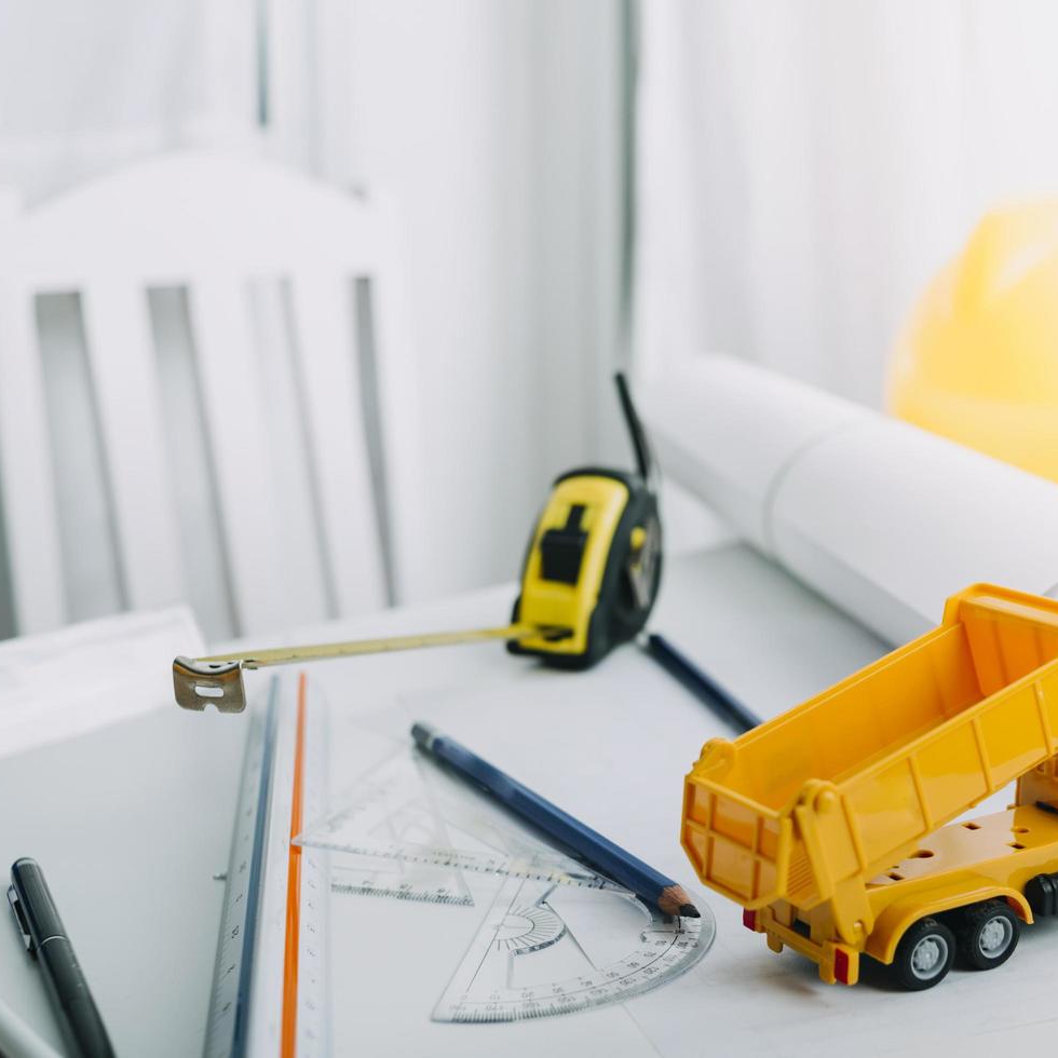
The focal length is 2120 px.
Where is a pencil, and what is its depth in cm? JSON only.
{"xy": [559, 824], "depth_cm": 74.1}
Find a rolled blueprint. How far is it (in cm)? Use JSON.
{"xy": [952, 533], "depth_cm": 84.2}
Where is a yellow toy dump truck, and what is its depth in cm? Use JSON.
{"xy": [927, 765], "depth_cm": 64.8}
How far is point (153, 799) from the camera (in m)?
0.787
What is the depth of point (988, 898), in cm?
66.4
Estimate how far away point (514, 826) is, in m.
0.757
